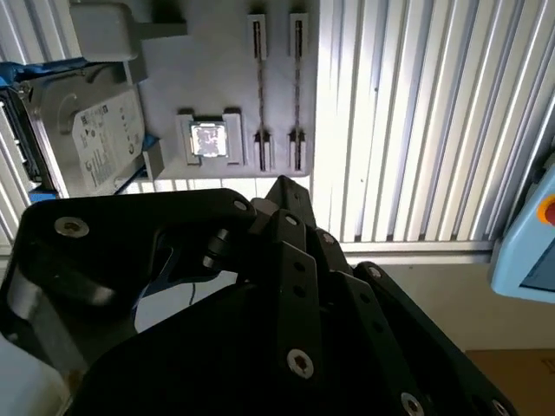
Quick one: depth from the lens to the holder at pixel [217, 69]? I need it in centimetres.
Its depth is about 32.4 centimetres.
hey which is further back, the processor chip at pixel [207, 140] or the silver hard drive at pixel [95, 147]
The processor chip is farther.
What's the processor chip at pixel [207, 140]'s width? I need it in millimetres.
roughly 35 millimetres
